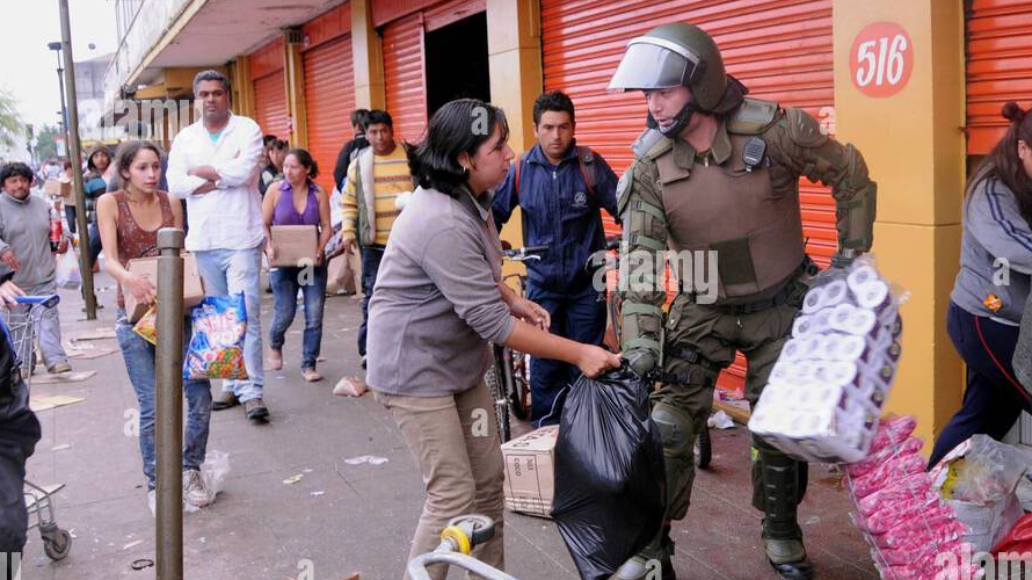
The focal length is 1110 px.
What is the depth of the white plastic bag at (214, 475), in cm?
653.5
